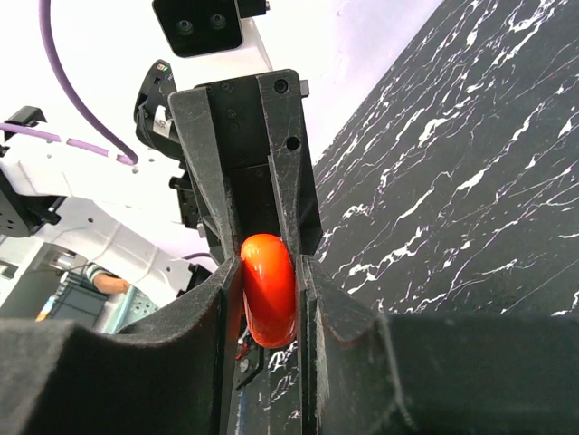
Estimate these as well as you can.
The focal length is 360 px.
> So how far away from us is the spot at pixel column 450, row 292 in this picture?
0.292 m
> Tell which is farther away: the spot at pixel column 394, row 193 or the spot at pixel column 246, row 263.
the spot at pixel column 394, row 193
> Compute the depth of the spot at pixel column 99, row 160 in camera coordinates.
0.339 m
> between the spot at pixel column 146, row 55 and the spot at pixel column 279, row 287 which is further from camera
the spot at pixel column 146, row 55
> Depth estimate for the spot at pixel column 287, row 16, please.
0.615 m
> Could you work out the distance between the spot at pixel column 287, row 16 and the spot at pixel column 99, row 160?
0.443 m
